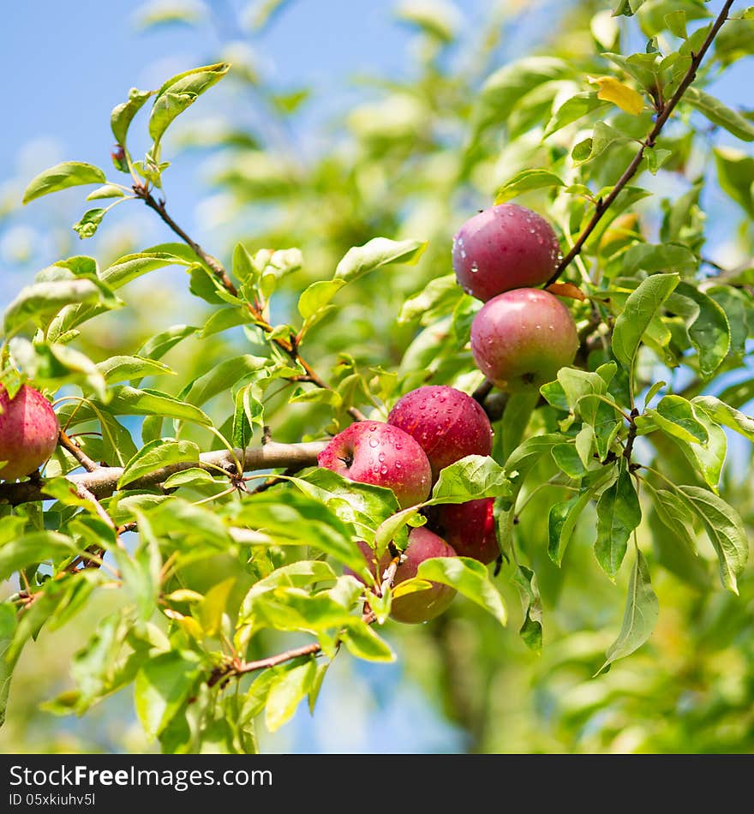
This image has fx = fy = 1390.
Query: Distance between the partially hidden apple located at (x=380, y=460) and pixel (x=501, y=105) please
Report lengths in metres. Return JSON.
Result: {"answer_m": 0.430}
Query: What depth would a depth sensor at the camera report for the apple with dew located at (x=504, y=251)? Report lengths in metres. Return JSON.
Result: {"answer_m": 0.917}
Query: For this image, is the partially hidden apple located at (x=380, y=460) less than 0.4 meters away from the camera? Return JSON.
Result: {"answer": false}
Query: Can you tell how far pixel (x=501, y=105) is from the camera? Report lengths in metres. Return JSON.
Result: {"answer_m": 1.150}
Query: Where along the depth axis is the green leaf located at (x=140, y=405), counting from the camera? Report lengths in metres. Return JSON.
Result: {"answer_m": 0.852}
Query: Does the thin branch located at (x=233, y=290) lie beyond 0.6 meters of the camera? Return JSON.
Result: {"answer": true}
